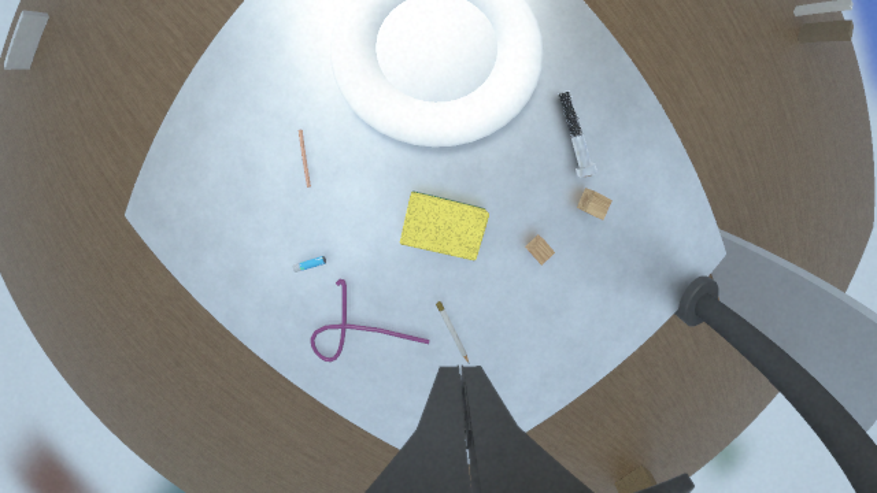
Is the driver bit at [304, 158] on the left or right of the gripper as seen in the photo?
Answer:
left
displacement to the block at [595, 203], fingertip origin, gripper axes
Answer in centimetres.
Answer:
17.5 to the right / 3.2 up / 23.4 forward
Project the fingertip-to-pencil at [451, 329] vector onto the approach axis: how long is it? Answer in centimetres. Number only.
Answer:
25.6
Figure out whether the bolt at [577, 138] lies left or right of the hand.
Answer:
right
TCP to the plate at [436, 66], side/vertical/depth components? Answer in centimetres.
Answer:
0.8 to the left / 17.8 up / 24.9 forward
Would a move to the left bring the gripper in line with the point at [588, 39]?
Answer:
no
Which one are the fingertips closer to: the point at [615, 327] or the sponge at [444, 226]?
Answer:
sponge at [444, 226]
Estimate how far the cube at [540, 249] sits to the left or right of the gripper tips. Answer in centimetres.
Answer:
11.2 to the right
